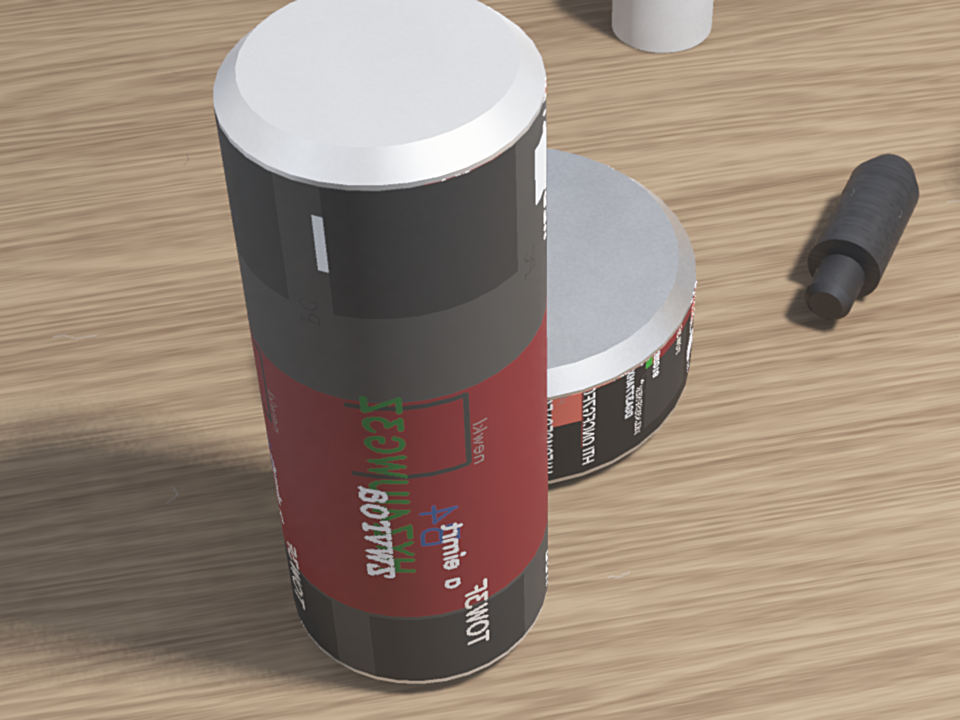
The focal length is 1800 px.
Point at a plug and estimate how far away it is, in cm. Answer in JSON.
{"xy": [861, 235], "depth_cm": 42.8}
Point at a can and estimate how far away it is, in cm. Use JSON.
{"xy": [398, 320], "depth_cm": 28.8}
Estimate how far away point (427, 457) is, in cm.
31.1
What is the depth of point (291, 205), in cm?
27.5
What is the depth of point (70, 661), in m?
0.368
